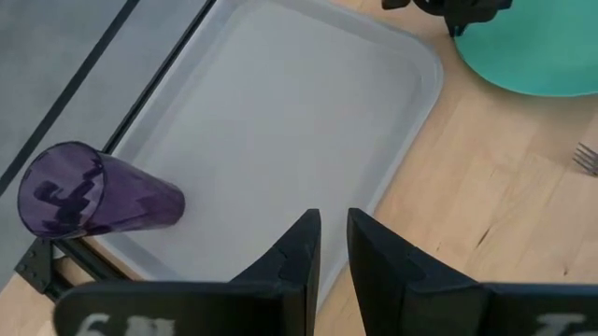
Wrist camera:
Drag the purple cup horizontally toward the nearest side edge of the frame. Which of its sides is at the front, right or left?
left
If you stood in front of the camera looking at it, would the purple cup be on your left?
no
